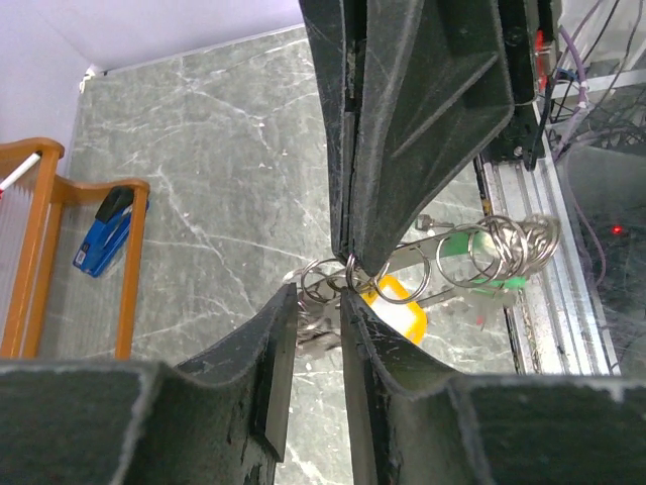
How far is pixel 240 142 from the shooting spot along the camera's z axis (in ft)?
2.18

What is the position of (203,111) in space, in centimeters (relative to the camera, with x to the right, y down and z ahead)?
(-21.2, -23.9, 70.5)

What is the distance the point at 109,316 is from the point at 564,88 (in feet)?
2.55

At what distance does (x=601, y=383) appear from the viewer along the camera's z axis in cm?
3.7

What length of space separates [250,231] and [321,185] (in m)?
0.13

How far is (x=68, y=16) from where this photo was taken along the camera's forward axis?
2.368 feet

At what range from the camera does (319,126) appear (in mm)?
638

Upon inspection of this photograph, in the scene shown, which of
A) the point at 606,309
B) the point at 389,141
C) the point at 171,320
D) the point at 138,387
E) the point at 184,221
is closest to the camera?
the point at 138,387

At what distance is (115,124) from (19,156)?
22.8cm

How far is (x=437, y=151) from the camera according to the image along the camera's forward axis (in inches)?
5.37

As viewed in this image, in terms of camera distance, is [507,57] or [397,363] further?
[507,57]

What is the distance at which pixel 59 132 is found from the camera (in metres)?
0.75

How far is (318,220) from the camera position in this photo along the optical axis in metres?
0.59

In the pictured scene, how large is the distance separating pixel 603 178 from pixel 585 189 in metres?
0.04

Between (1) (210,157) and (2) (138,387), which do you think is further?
(1) (210,157)

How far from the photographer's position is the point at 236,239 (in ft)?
2.00

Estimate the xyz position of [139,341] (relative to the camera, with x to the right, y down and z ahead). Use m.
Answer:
(-0.275, 0.144, 0.592)

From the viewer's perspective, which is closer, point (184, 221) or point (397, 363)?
point (397, 363)

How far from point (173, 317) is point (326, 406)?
26.4 centimetres

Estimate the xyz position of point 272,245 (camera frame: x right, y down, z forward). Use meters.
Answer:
(-0.075, 0.000, 0.592)

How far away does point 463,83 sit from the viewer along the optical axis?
122 millimetres

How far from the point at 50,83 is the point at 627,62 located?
1218 millimetres

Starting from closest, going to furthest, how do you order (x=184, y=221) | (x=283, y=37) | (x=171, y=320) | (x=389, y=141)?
(x=389, y=141)
(x=171, y=320)
(x=184, y=221)
(x=283, y=37)
